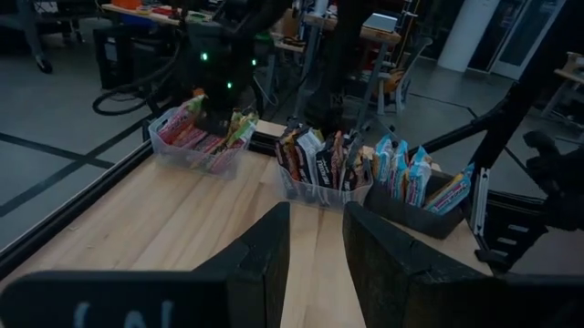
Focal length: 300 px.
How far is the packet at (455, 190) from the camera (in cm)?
54.9
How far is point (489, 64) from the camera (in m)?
5.210
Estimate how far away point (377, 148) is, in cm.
61.5
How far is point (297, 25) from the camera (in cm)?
269.3
